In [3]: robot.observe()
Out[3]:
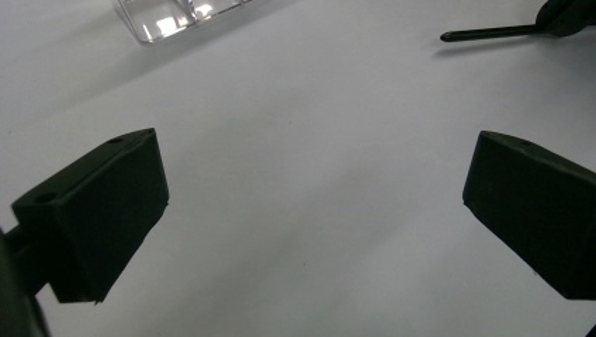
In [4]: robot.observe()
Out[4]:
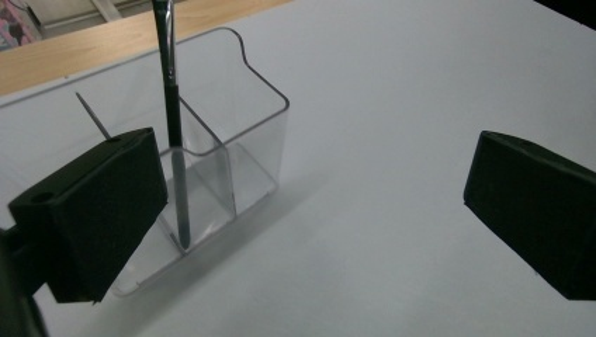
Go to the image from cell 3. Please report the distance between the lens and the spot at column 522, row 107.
20.3cm
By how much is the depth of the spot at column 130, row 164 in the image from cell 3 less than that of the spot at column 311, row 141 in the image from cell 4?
19.0cm
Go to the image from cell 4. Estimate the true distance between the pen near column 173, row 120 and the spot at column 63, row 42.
27.7cm
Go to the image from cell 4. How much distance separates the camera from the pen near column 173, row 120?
16.4cm
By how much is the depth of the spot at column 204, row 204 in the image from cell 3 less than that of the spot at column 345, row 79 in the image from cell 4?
15.0cm
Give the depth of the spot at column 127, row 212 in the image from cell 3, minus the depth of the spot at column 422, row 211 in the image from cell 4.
-16.3cm
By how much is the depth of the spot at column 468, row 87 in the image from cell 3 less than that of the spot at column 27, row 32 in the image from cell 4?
95.0cm
